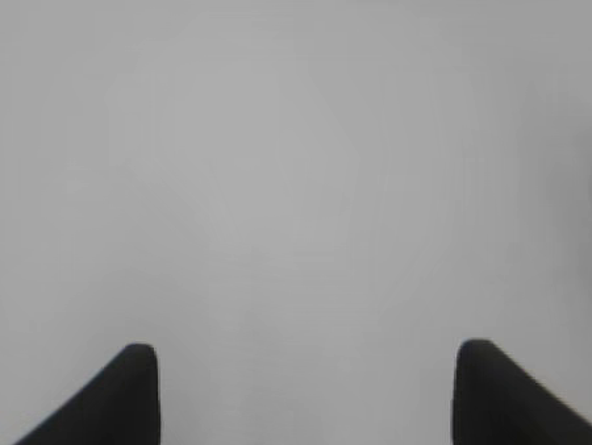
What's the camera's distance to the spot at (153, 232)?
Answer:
About 483 mm.
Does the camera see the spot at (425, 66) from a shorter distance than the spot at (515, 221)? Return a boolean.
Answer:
False
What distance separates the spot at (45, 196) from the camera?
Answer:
About 503 mm.
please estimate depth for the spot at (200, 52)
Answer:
About 639 mm.
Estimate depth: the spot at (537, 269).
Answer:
About 467 mm.
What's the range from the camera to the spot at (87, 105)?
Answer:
About 578 mm.
